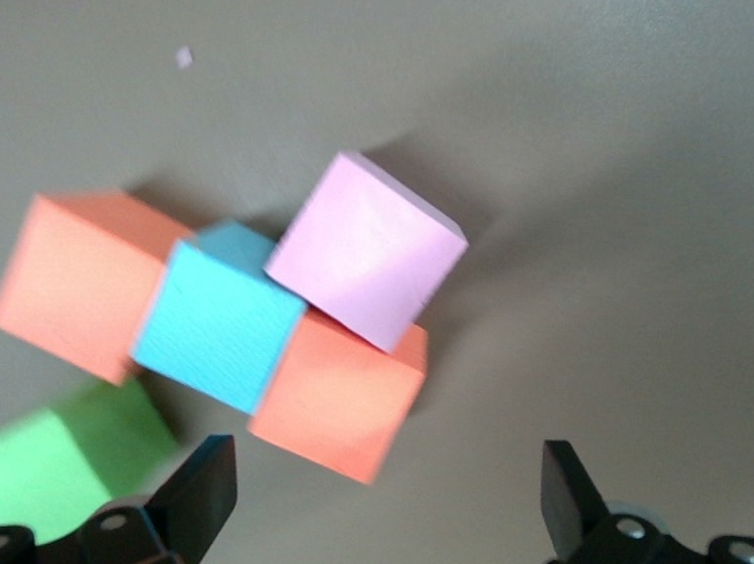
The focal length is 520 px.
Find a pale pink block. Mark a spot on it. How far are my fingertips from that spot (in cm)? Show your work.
Where the fingertips would meet: pixel (389, 467), depth ≈ 16.4 cm
Pale pink block: pixel (368, 250), depth ≈ 21.6 cm
Forward = object depth − fingertip depth = 21.6 − 16.4 = 5.2 cm
Right of the fingertips ≈ -1.2 cm
Down from the fingertips ≈ -7.0 cm
Distance = √(forward² + right² + down²) = √(5.2² + (-1.2)² + (-7.0)²) = 8.8 cm
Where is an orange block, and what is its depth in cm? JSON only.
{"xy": [88, 261], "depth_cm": 22.1}
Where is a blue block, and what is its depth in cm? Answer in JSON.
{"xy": [222, 321], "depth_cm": 22.4}
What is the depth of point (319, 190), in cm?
21.1
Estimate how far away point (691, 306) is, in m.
0.280
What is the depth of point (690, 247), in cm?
27.3
